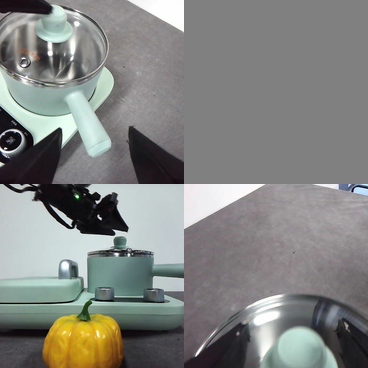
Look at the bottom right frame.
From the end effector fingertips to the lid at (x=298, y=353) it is 21 mm.
